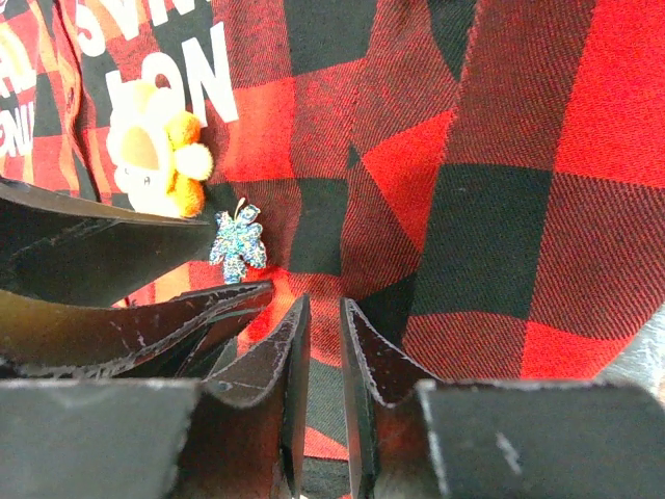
The straight-line distance between the point at column 635, row 230 and the garment seen at column 499, row 156 is 0.03 meters.
The depth of the point at column 416, row 270 is 0.13 meters.
From the lens, the point at column 635, row 230 is about 0.08 meters away.
The distance from the camera to the point at column 546, row 197 is 0.09 meters.
